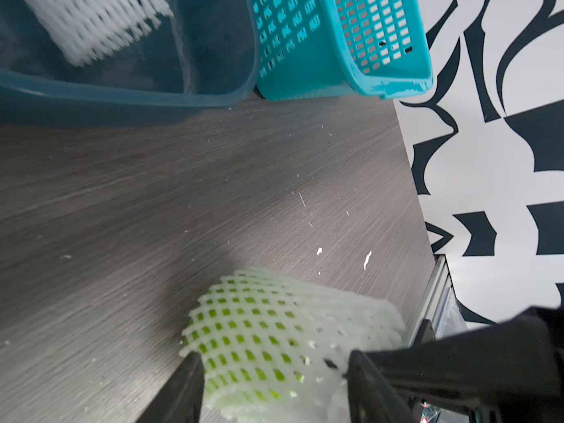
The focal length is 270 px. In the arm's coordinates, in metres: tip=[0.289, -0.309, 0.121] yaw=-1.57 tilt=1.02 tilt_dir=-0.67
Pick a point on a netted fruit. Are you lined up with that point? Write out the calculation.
Netted fruit: at (254, 333)
Where the gripper would land if lowered vertically: (150, 336)
Offset right in the image ≈ 0.020 m
Offset up in the image ≈ 0.006 m
Image right, in the arm's axes = (cos(yaw), sin(yaw)) = (cos(-1.57), sin(-1.57)) = (0.001, -1.000)
Image up, in the arm's axes = (-sin(yaw), cos(yaw)) = (1.000, 0.001)
Move = offset right * image right + offset up * image up = 0.020 * (0.001, -1.000) + 0.006 * (1.000, 0.001) = (0.006, -0.020) m
Target = tip + move = (0.289, -0.309) + (0.006, -0.020) = (0.295, -0.329) m
Length of the move = sqrt(0.006^2 + (-0.020)^2) = 0.021 m
Lined up (within 0.02 m)? 0.021 >= 0.02, so no
